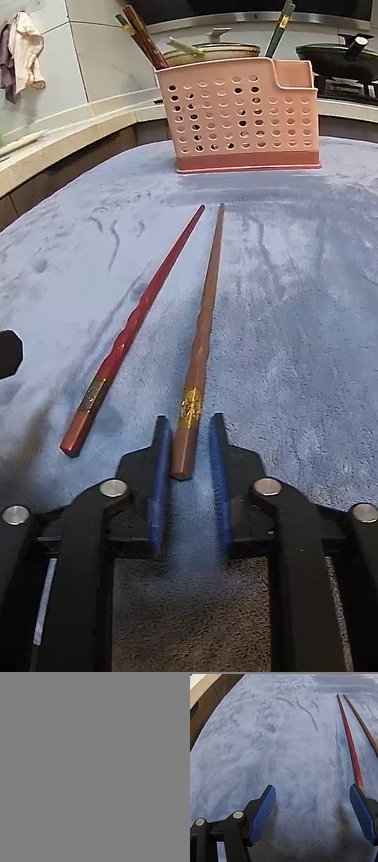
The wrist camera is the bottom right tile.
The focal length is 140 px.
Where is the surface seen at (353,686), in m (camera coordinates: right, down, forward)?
(0.155, -0.186, 0.258)

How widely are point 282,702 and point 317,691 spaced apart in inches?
3.14

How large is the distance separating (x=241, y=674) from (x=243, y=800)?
1.809 feet

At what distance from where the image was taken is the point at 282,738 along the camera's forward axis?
0.21 m

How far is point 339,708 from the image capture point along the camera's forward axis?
0.737 ft

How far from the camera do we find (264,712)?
0.821ft

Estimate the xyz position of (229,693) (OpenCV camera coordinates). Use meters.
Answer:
(-0.155, -0.187, 0.323)

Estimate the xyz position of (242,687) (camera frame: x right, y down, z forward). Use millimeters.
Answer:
(-121, -210, 328)

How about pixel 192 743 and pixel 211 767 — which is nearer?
pixel 211 767

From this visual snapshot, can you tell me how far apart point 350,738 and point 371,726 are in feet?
0.17

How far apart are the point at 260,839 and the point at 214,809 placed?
0.07 metres

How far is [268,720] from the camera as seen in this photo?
23.6 cm

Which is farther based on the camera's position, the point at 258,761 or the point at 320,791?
the point at 258,761

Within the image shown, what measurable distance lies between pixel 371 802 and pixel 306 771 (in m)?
0.10

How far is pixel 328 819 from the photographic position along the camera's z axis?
0.14 metres

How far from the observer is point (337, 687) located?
26.2 centimetres

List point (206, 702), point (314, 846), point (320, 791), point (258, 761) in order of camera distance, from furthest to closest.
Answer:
point (206, 702)
point (258, 761)
point (320, 791)
point (314, 846)

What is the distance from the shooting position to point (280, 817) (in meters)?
0.15

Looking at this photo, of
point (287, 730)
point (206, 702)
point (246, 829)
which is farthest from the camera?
point (206, 702)

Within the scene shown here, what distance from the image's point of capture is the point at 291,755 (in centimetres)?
19.2

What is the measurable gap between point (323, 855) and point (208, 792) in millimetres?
169

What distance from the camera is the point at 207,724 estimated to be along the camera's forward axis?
10.56 inches

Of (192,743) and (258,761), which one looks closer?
(258,761)
